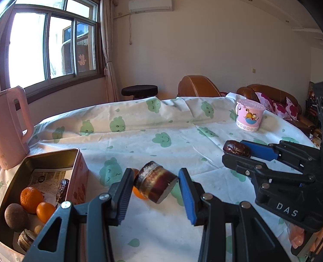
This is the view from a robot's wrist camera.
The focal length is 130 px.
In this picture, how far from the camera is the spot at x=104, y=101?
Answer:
The depth is 211.2 centimetres.
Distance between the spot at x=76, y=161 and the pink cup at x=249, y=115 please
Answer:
I'd say 44.2 centimetres.
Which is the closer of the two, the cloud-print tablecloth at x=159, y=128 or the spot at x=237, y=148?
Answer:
The closer one is the spot at x=237, y=148.
